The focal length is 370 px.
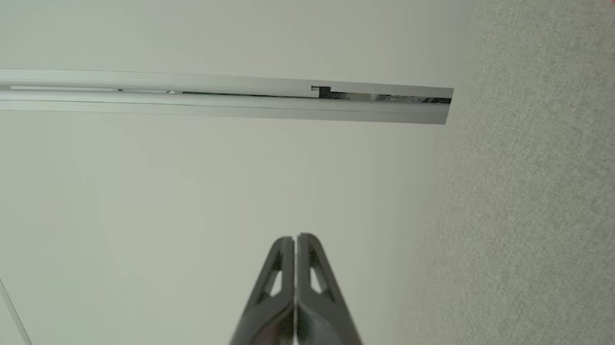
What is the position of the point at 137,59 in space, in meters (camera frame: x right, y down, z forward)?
(-0.302, -0.200, 0.671)

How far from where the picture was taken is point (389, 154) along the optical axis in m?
0.73

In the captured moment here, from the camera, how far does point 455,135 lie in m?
0.35

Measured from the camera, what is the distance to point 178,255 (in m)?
0.81

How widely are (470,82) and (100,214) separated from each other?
74.7cm

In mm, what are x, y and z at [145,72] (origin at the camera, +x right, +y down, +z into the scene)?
(-291, -180, 678)

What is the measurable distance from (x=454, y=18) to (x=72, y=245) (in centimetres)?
88.0

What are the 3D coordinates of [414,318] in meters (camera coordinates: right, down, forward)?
(0.118, 0.161, 0.399)

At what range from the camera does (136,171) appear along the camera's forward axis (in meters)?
0.74

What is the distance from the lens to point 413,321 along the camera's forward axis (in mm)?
403

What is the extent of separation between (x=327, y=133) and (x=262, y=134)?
125mm

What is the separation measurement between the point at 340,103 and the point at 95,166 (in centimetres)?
49.8

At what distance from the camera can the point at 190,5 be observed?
64.1 centimetres

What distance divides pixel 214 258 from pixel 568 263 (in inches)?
28.88

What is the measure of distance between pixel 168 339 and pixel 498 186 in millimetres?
904

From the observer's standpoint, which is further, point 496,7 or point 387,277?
point 387,277

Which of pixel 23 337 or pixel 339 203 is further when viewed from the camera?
pixel 23 337

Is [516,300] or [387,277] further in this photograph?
[387,277]

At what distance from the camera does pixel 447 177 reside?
0.35 meters

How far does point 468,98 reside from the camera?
327 mm

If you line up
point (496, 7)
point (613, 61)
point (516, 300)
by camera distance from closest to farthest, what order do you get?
point (613, 61)
point (516, 300)
point (496, 7)

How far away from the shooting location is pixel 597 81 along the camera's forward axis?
18.2 centimetres

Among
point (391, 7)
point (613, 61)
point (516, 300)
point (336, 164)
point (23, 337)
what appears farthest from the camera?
point (23, 337)
